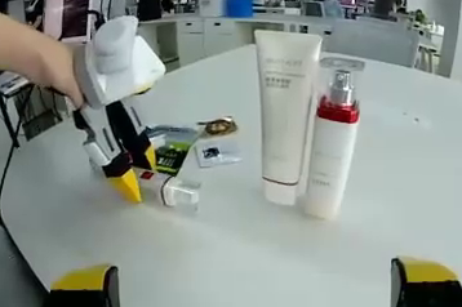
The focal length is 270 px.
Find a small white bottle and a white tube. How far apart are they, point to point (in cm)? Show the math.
Small white bottle: at (338, 108), depth ≈ 22.2 cm
White tube: at (287, 56), depth ≈ 22.8 cm
Difference in the image plane ≈ 6.4 cm
Depth difference = 22.8 − 22.2 = 0.6 cm
Straight-line distance = √(difference in the image plane² + depth difference²) = √(6.4² + 0.6²) = 6.4 cm
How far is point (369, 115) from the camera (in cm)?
52.0
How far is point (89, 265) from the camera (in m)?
0.218
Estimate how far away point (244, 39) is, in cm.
265.9
